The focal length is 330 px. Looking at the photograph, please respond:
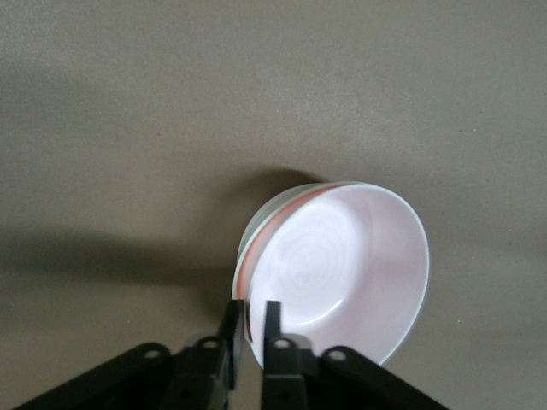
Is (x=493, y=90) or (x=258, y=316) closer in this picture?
(x=258, y=316)

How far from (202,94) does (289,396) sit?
0.153 metres

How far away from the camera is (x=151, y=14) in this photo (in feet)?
0.537

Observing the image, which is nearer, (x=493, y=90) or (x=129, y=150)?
(x=129, y=150)

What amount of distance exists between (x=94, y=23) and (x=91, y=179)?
0.253 feet

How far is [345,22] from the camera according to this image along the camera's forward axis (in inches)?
7.56

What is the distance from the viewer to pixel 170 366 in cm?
11.1

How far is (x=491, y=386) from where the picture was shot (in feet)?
1.109

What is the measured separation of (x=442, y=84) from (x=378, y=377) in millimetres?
200

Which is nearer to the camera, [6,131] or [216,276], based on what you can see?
[6,131]

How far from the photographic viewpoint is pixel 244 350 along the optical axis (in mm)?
236

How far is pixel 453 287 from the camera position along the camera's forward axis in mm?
281

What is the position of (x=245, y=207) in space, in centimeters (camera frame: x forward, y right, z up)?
(20.7, -1.9, 0.0)

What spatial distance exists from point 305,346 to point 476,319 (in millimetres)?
242

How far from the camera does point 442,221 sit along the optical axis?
0.257 meters

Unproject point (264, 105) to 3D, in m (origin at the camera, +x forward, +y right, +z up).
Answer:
(0.192, -0.007, 0.060)

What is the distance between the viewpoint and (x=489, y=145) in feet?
0.816

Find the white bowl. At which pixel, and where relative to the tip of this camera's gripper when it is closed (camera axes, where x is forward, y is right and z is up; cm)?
(261, 228), offset (2.1, 0.2, 5.1)
